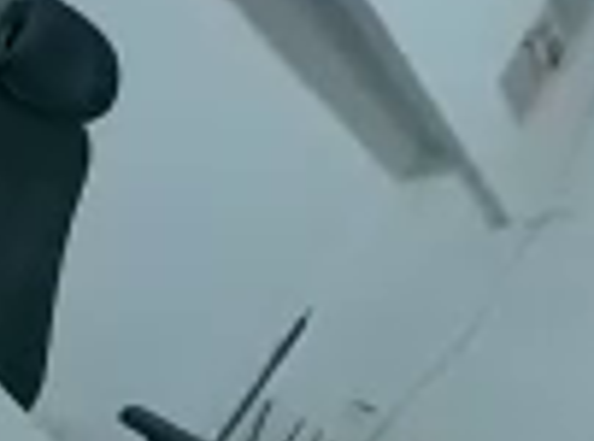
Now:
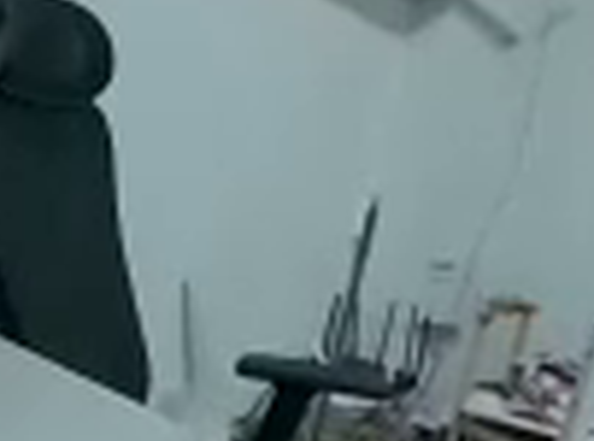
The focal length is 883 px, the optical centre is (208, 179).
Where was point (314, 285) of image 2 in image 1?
[228, 375]
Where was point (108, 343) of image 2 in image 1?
[13, 345]
